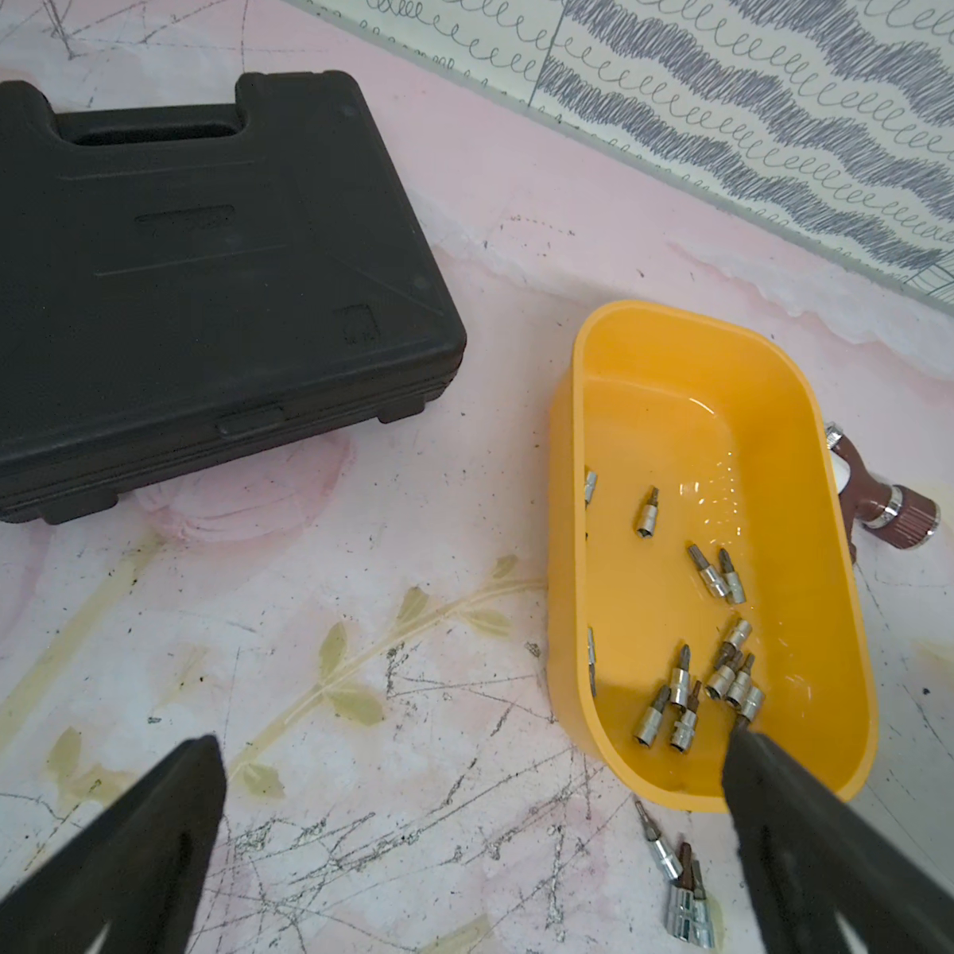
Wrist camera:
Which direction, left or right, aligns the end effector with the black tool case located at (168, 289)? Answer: Confirmed: left.
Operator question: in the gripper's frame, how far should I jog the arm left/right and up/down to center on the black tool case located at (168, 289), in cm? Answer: It's 13.6 cm to the left and 4.5 cm up.
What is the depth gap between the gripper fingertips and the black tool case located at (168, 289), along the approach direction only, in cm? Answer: 18.3 cm more.
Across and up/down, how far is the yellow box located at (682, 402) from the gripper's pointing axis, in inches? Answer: To center the yellow box located at (682, 402) on the tool axis, the gripper moves 5.8 in to the right and 1.8 in down.
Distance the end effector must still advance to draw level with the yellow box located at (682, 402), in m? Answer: Close to 0.291 m.
